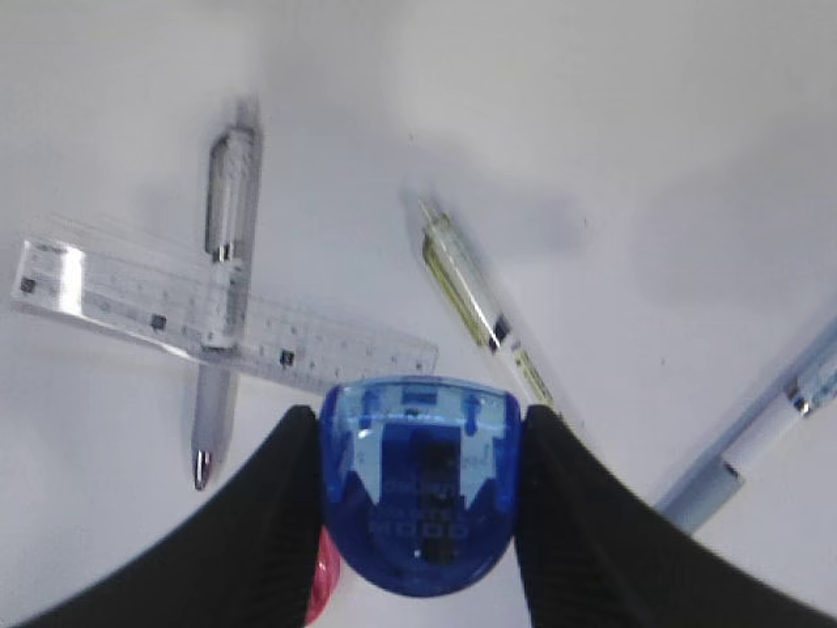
The real-world width of the blue pencil sharpener is close to 0.032 metres.
The camera sees the blue pencil sharpener at a depth of 0.108 metres.
